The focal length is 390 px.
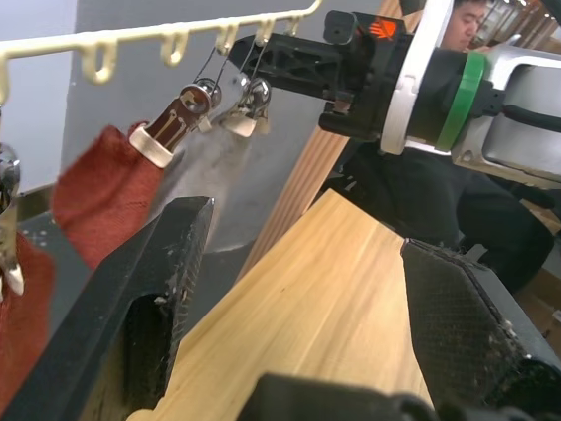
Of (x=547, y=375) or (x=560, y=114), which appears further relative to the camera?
(x=560, y=114)

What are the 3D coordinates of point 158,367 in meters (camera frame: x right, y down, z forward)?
(-0.021, 0.027, 0.067)

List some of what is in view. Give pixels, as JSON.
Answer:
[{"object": "red socks", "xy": [93, 188]}]

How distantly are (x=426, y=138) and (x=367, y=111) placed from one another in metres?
0.032

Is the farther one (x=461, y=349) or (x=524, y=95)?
(x=524, y=95)

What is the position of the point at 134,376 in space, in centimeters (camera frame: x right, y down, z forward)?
(-2.5, 2.8, 6.6)

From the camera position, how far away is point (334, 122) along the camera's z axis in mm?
203

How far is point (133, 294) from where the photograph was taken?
6.1 centimetres

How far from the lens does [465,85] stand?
0.176m

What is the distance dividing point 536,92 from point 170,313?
0.181m

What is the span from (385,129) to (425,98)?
0.075 feet

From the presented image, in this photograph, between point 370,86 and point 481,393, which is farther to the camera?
point 370,86

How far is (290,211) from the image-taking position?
2.095ft

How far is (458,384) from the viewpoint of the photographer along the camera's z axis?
0.073 metres

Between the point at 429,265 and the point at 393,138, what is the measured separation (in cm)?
11.5

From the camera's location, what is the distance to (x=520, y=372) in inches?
2.37

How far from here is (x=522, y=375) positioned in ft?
0.198

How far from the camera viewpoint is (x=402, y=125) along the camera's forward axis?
0.188 m
